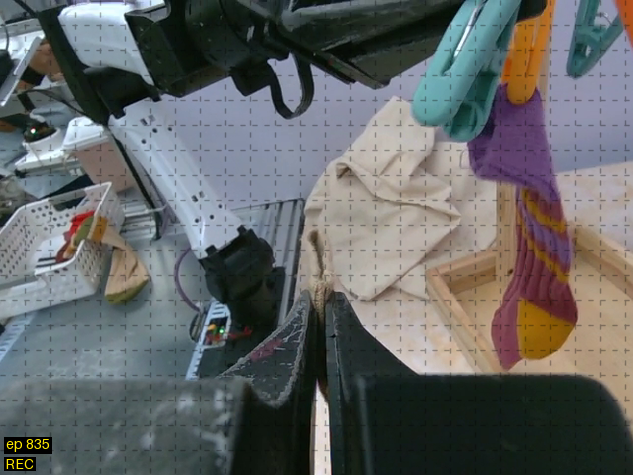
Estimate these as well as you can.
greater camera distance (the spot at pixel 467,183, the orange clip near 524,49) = spot at pixel 467,183
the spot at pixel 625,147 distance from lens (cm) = 76.4
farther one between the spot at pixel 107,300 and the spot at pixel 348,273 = spot at pixel 107,300
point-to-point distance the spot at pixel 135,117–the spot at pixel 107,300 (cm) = 37.5
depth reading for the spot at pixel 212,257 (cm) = 53.3
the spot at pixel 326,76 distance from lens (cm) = 72.0
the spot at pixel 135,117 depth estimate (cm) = 50.0
